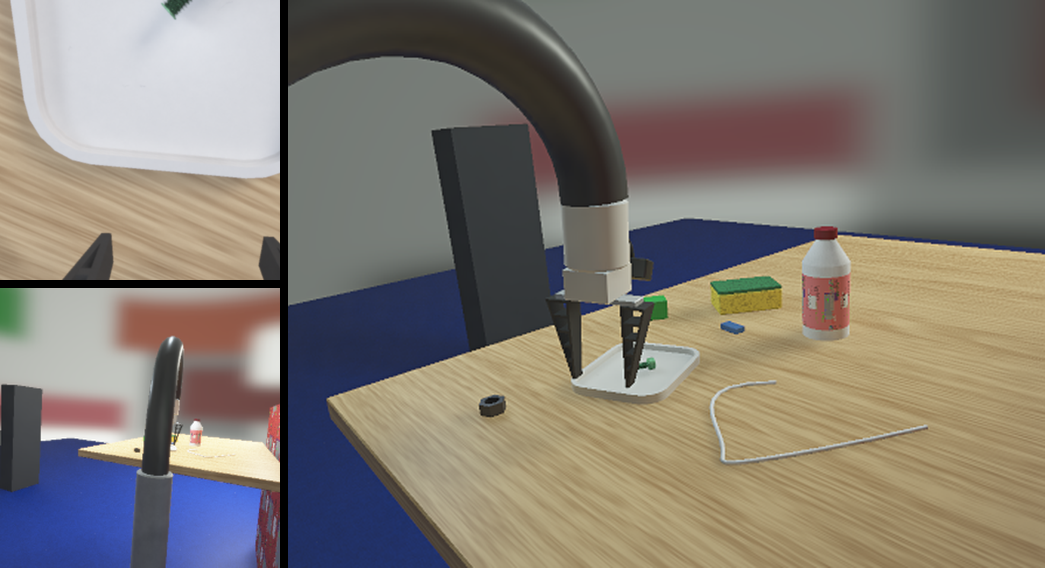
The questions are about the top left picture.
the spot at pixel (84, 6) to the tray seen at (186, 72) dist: 4.7 cm
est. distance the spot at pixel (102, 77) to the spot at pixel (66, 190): 6.3 cm
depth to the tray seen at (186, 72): 11.8 cm
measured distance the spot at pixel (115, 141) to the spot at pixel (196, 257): 8.1 cm
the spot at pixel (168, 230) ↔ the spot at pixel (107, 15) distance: 10.8 cm
